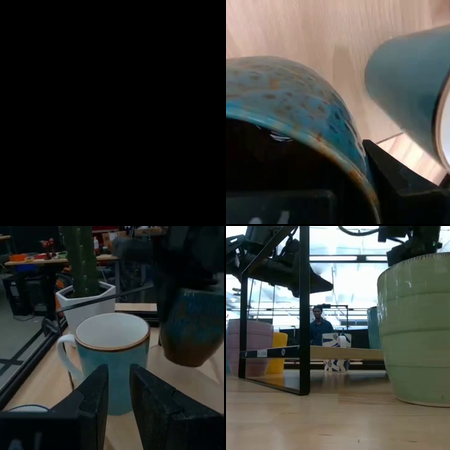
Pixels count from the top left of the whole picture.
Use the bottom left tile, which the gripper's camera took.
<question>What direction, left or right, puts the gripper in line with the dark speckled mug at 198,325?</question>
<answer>right</answer>
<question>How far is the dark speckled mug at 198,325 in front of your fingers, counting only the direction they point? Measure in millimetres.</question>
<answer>137 mm</answer>
